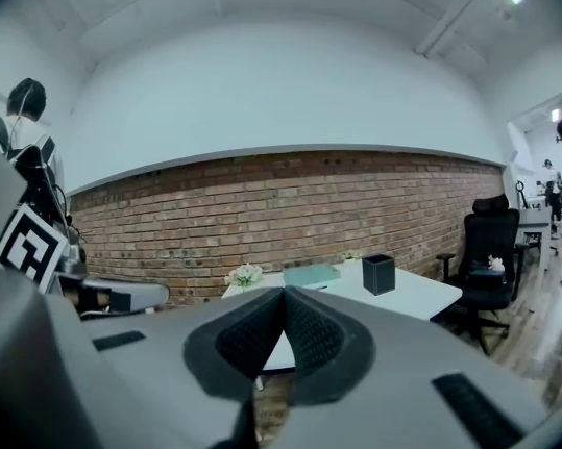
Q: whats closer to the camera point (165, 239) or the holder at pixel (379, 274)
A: The holder at pixel (379, 274)
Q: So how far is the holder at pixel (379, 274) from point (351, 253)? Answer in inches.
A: Roughly 14 in
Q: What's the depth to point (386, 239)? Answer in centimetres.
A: Roughly 92 cm
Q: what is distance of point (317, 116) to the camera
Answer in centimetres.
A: Roughly 75 cm
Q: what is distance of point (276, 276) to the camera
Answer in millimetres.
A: Roughly 822 mm
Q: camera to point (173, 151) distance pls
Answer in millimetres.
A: Roughly 706 mm
